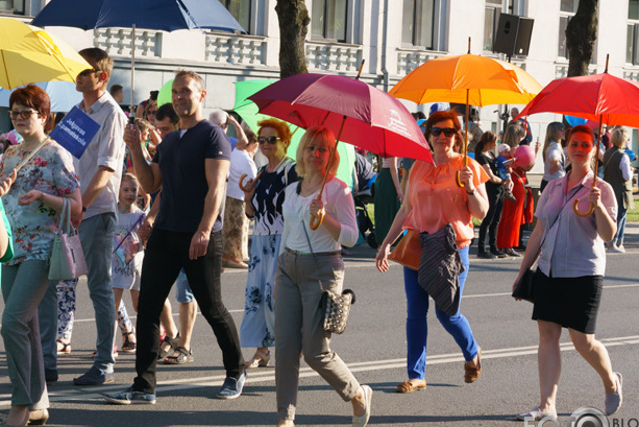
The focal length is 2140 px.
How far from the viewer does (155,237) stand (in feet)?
45.3

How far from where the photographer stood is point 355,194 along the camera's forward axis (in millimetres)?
31804

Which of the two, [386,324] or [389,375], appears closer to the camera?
[389,375]

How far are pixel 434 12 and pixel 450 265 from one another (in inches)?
1818

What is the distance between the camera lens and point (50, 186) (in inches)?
503

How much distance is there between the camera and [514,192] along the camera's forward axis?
3315 centimetres

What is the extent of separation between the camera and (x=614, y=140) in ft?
115

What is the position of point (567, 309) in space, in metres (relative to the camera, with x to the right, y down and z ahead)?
(1.52, 0.59, 13.14)

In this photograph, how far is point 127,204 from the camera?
58.8ft

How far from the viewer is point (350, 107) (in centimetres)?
1234

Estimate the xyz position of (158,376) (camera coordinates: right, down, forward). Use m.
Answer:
(-1.16, 1.18, 15.55)

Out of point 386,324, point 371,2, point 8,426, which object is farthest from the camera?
point 371,2

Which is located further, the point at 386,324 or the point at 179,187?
the point at 386,324

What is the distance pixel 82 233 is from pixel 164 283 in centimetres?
141

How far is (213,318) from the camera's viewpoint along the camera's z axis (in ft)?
45.8

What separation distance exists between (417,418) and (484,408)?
70cm

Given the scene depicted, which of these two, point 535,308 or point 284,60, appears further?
point 284,60

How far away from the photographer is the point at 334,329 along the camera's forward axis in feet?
39.8

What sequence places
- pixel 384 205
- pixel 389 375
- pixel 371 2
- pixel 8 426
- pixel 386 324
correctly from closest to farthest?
1. pixel 8 426
2. pixel 389 375
3. pixel 386 324
4. pixel 384 205
5. pixel 371 2

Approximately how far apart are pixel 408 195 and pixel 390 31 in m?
42.6

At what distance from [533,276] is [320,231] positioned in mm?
1753

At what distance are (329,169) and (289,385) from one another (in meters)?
1.30

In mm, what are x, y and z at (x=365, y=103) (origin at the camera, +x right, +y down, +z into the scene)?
(264, -630, 12349)
